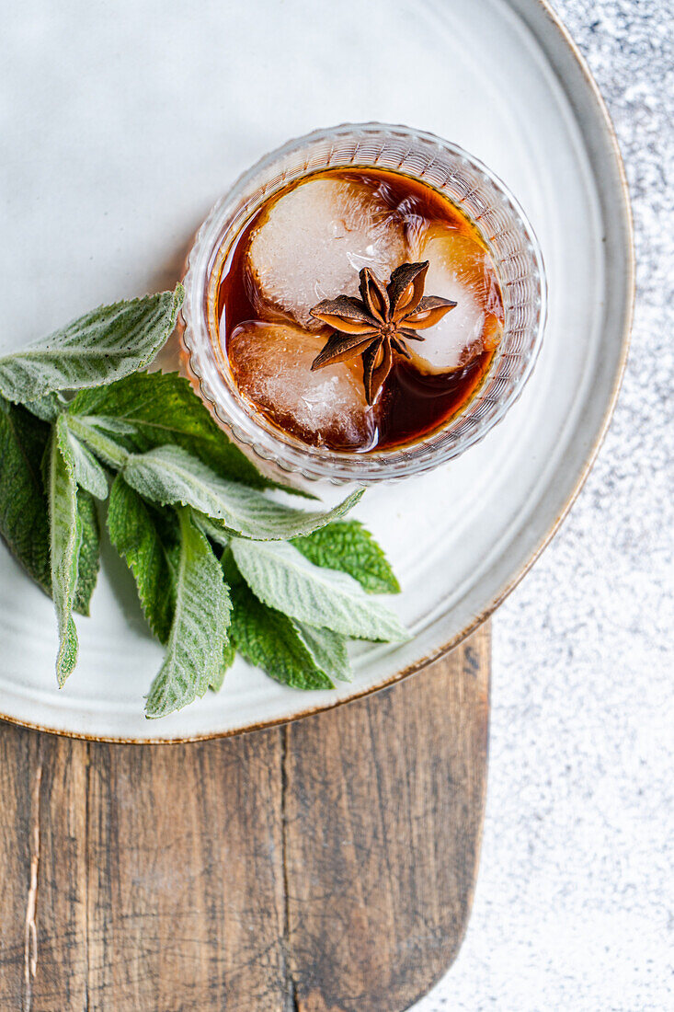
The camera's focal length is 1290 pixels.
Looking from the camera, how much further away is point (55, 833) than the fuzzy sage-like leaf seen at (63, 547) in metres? 0.058 metres.
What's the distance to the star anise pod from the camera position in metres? 0.314 metres.
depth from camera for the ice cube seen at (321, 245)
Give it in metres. 0.309 metres.
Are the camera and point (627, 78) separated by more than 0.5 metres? No.
